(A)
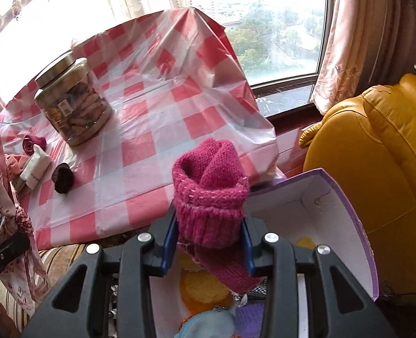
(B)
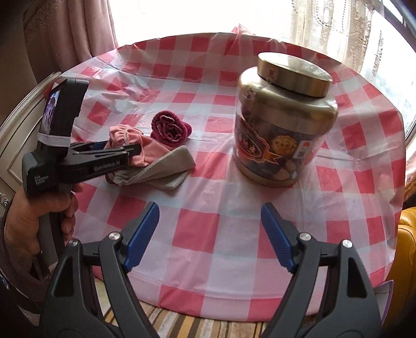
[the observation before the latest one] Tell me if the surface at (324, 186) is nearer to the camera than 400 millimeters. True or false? True
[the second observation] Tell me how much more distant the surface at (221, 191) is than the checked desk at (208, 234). 39 millimeters
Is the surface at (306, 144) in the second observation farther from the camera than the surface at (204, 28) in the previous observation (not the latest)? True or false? False
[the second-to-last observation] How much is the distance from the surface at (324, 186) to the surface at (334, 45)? 892 millimeters
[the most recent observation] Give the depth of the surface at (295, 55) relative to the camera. 365 millimeters
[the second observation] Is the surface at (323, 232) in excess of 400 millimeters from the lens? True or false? False
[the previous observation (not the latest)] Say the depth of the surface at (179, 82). 348 millimeters
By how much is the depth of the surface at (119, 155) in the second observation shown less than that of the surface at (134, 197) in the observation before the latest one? 59 millimeters
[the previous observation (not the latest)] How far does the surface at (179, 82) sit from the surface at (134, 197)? 262 millimeters
